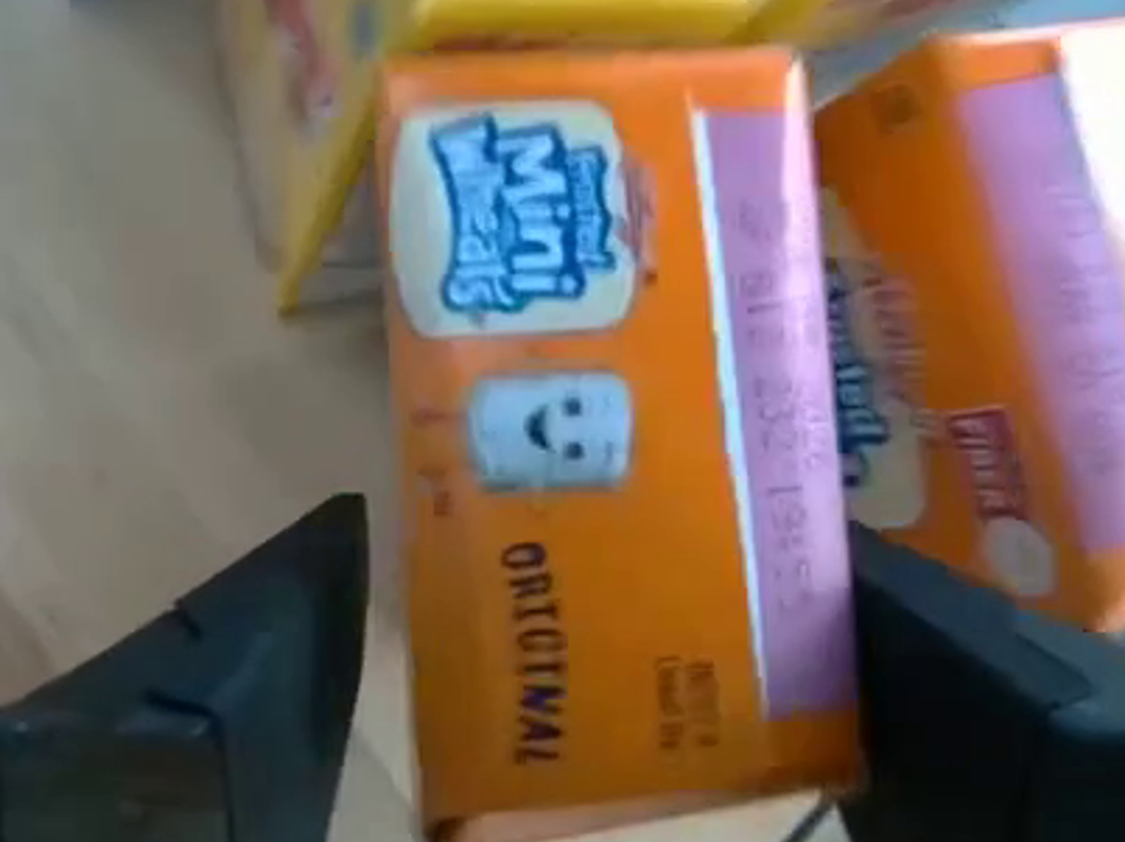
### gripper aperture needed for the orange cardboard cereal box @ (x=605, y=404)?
Just about 0.038 meters.

